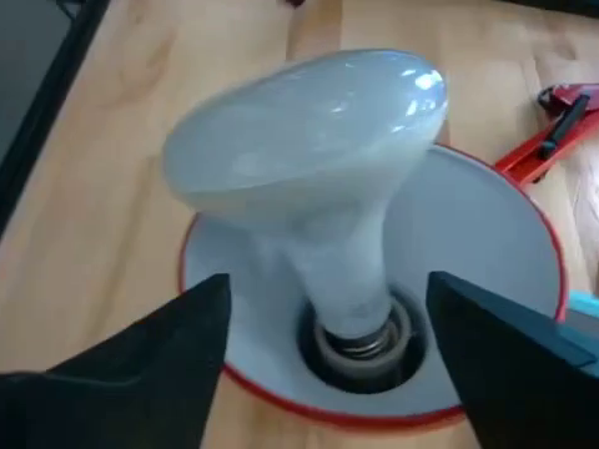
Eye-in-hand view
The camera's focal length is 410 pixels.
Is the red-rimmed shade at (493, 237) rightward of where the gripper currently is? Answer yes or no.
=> Yes.
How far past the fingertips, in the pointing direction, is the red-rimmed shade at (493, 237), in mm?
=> 42 millimetres.
